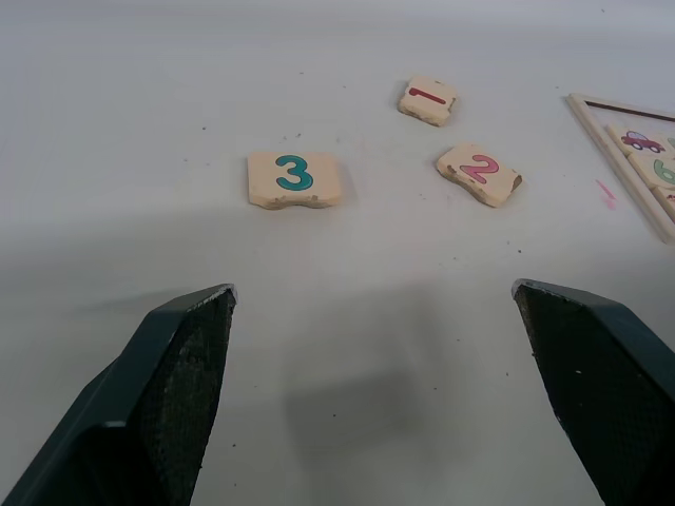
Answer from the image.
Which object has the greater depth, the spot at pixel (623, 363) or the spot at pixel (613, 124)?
the spot at pixel (613, 124)
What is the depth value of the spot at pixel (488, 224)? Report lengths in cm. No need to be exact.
18 cm
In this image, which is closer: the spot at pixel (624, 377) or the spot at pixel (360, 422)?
the spot at pixel (624, 377)
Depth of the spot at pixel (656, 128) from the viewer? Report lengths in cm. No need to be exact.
26 cm
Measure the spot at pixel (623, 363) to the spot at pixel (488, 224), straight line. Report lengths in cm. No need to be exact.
12 cm
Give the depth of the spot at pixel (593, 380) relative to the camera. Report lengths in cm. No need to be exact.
7 cm
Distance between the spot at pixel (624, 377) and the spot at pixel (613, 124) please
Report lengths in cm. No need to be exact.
24 cm
